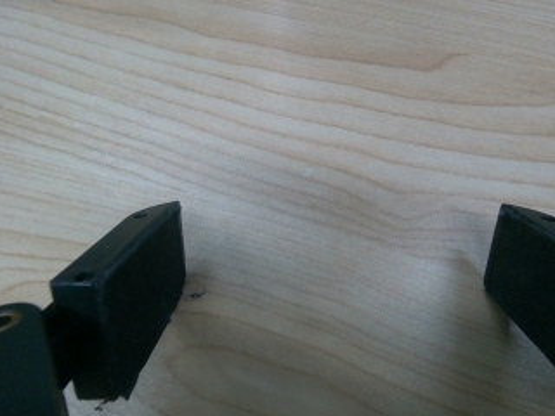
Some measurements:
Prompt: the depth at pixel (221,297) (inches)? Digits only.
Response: 4.0

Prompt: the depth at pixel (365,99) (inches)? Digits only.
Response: 5.1

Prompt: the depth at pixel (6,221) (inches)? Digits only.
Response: 4.6

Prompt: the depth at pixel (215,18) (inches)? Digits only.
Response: 6.1

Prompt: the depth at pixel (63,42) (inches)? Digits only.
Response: 6.0

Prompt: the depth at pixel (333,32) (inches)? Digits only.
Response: 5.8

